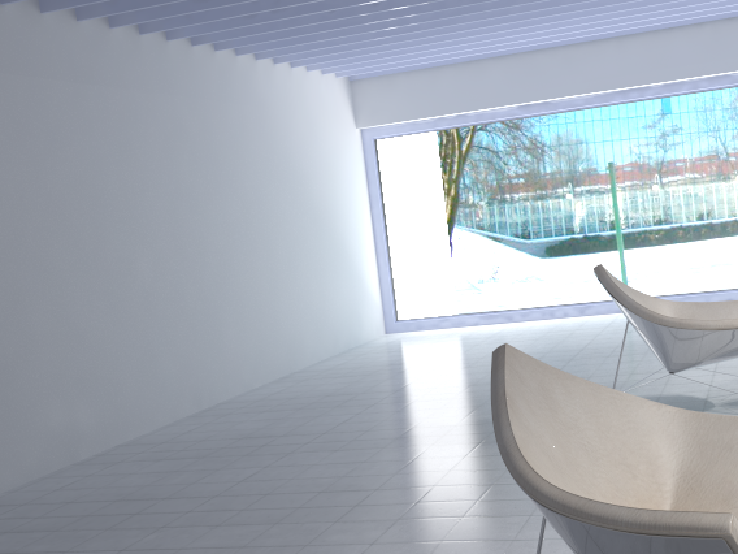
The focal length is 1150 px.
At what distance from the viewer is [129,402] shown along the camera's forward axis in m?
6.86

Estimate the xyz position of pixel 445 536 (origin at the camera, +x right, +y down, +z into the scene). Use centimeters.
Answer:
(26, 89, 393)

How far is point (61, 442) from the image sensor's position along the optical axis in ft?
20.3

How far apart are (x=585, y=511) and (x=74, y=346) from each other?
15.1 feet

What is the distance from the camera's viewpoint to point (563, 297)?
1238 cm

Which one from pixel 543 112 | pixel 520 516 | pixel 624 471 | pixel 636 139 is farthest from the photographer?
pixel 636 139

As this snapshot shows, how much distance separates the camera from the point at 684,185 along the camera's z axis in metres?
11.9

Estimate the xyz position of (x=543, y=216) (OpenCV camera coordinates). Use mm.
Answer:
(1876, -645, 12381)

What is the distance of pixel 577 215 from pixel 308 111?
3613mm

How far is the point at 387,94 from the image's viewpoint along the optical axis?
1099 centimetres

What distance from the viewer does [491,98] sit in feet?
35.0

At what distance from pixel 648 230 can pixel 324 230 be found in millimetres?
3848

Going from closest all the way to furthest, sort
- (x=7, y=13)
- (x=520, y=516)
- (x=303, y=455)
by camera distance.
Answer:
(x=520, y=516) → (x=303, y=455) → (x=7, y=13)

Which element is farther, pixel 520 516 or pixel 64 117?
pixel 64 117

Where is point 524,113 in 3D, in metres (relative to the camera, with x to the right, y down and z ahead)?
(1.43, -1.50, 10.71)

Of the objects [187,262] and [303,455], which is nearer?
[303,455]

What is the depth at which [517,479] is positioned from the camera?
2.47m

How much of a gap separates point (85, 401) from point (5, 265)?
3.10 feet

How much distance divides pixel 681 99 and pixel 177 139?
240 inches

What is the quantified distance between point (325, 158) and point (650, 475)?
762 centimetres

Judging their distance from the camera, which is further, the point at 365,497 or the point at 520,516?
the point at 365,497

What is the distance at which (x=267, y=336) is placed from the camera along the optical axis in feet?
28.7

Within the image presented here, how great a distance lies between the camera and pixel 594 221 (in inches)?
481
